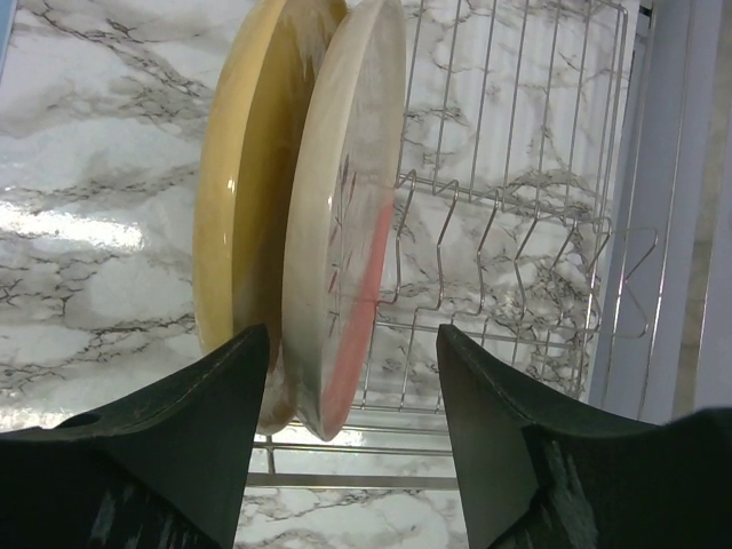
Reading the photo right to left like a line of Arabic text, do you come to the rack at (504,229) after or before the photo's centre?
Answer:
before
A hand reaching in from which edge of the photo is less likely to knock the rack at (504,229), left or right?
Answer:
left
